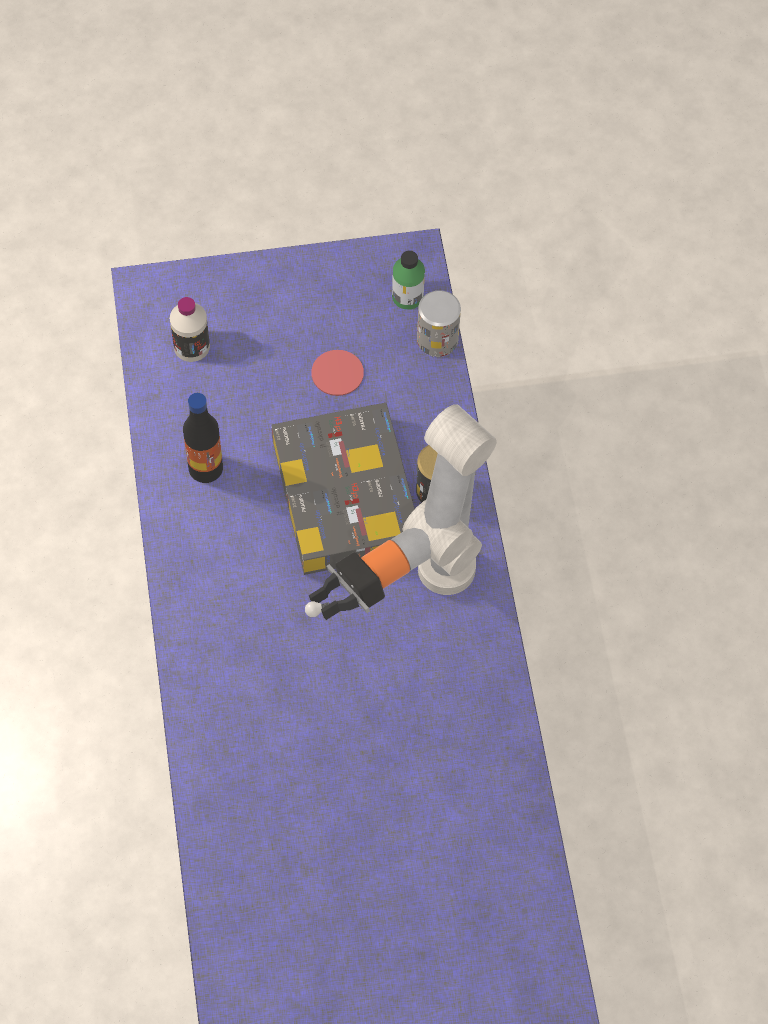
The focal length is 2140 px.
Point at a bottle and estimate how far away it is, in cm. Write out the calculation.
Position in the image: (408, 281)
Opposite edges: (393, 279), (423, 281)
Size in pixels = √((423 − 393)² + (281 − 279)²) = 30 px
True size ≈ 5.3 cm
Depth = focal length × true size ÷ size in pixels = 2140 × 5.3 ÷ 30 = 378.1 cm
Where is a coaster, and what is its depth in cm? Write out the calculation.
Position in the image: (337, 372)
Opposite edges: (311, 373), (363, 373)
Size in pixels = 363 − 311 = 52 px
True size ≈ 9.2 cm
Depth = focal length × true size ÷ size in pixels = 2140 × 9.2 ÷ 52 = 378.6 cm
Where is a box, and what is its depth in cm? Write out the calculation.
Position in the image: (342, 483)
Opposite edges: (287, 500), (404, 472)
Size in pixels = √((404 − 287)² + (500 − 472)²) = 120 px
True size ≈ 20.4 cm
Depth = focal length × true size ÷ size in pixels = 2140 × 20.4 ÷ 120 = 363.8 cm
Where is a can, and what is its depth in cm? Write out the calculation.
Position in the image: (438, 323)
Opposite edges: (437, 356), (440, 290)
Size in pixels = √((440 − 437)² + (356 − 290)²) = 66 px
True size ≈ 12.2 cm
Depth = focal length × true size ÷ size in pixels = 2140 × 12.2 ÷ 66 = 395.6 cm
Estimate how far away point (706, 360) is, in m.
4.578
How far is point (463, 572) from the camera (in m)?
3.578
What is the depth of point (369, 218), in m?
4.734
